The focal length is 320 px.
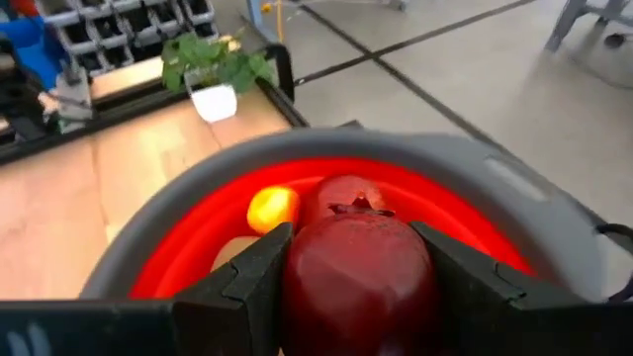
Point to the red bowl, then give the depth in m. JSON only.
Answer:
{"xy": [198, 246], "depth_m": 0.173}

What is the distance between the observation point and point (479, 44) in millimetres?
2396

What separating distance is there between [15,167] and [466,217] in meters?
0.660

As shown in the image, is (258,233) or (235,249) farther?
(258,233)

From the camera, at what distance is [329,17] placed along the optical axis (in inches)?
111.47

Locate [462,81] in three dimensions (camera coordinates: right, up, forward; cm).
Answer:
(95.4, 65.2, 210.6)

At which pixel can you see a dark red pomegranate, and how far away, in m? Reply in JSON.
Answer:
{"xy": [357, 267], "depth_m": 0.076}

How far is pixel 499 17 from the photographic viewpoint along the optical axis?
2.655 meters

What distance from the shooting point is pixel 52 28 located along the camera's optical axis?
6.009 feet

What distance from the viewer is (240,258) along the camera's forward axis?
0.077 metres

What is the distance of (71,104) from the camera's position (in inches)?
21.99

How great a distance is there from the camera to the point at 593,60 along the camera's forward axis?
7.084 feet

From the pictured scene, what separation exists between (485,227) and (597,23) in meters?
3.358

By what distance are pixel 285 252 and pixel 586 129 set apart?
7.358 ft

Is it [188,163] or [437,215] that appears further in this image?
[188,163]

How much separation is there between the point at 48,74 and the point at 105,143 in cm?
179.8

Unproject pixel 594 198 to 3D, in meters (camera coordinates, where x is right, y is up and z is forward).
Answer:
(1.259, -0.082, 1.440)

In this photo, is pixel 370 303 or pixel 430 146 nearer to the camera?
pixel 370 303

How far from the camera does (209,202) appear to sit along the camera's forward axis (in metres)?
0.176
